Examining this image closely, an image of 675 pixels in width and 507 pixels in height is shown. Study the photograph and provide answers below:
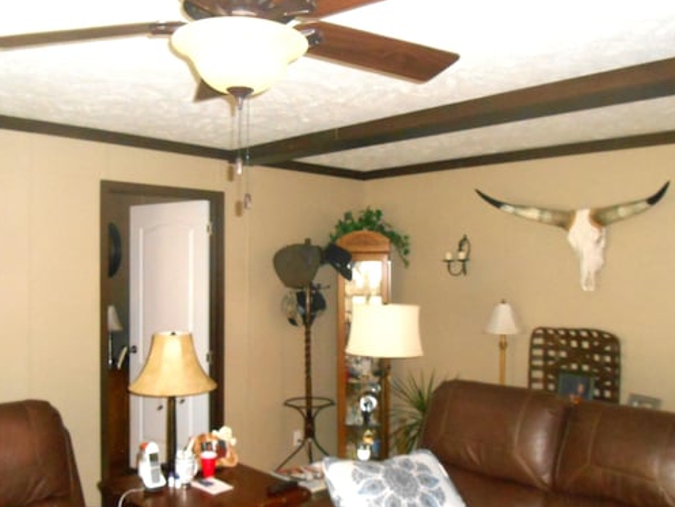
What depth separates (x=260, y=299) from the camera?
467 cm

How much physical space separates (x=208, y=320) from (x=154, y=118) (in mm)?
1476

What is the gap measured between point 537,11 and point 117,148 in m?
2.63

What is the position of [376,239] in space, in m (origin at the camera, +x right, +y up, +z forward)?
(0.29, 0.10, 4.78)

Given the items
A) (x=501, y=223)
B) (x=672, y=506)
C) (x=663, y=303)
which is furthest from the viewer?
(x=501, y=223)

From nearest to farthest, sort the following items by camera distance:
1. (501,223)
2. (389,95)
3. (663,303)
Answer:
1. (389,95)
2. (663,303)
3. (501,223)

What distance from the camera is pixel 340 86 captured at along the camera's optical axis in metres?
2.91

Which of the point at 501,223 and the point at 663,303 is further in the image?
the point at 501,223

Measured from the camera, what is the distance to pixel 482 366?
4750mm

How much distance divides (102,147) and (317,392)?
2.50 meters

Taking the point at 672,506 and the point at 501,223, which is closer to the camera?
the point at 672,506

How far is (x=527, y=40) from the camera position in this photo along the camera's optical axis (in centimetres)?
236

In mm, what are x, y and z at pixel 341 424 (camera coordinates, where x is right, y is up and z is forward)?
(30, -1307, 4882)

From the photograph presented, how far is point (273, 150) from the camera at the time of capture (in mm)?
4114

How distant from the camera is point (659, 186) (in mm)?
3999

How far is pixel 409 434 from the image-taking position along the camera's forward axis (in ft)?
15.4

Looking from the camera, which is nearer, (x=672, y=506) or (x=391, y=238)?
(x=672, y=506)

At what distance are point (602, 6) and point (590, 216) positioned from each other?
234 cm

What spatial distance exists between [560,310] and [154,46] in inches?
125

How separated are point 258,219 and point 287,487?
7.40ft

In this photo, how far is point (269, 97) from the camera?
3062 millimetres

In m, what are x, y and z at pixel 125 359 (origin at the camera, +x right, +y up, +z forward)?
(-1.65, -0.83, 4.94)

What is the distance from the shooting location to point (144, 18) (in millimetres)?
2093
